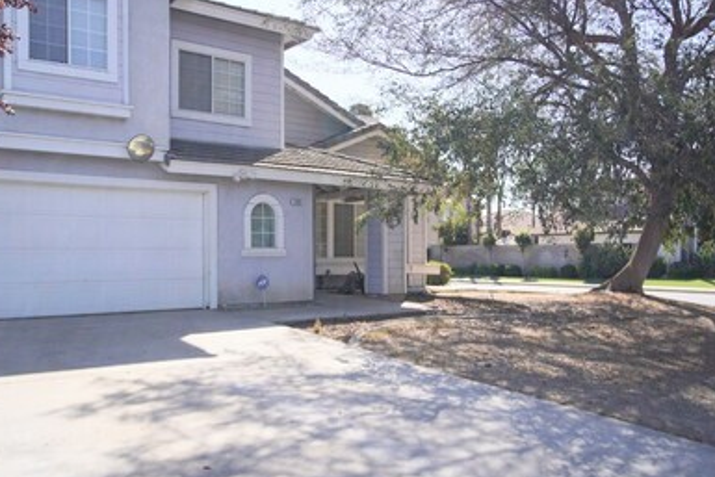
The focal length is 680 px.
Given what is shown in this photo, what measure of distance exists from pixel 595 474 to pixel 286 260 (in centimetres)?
1005

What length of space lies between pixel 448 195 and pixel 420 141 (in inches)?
71.0

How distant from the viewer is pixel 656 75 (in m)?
9.95

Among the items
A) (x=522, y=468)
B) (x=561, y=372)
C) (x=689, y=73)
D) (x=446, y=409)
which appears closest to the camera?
(x=522, y=468)

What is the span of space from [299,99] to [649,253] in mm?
9687

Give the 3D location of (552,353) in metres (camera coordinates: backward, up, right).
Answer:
(-9.50, -1.60, 2.67)

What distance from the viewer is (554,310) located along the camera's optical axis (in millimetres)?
13727

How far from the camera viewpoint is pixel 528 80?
1273 cm

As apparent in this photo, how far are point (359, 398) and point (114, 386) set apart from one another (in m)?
2.49

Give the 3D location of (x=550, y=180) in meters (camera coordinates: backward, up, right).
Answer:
(-9.90, 0.80, 2.72)

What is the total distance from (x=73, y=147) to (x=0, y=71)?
1626mm

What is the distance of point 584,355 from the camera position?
31.2 feet

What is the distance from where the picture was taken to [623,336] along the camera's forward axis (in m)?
11.0

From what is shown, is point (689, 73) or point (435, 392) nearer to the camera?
point (435, 392)

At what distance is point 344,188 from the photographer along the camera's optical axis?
14695 millimetres

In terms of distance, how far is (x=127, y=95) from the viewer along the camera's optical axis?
1203 cm

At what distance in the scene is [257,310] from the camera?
13132 mm

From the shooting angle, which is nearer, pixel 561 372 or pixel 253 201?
pixel 561 372

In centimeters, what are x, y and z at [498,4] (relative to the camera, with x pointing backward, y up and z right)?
(-1209, 401, 240)

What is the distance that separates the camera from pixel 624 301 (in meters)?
14.5

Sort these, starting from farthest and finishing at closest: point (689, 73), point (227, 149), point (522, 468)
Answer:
point (227, 149)
point (689, 73)
point (522, 468)

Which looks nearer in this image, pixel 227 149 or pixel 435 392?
pixel 435 392

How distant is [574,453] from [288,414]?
2371 mm
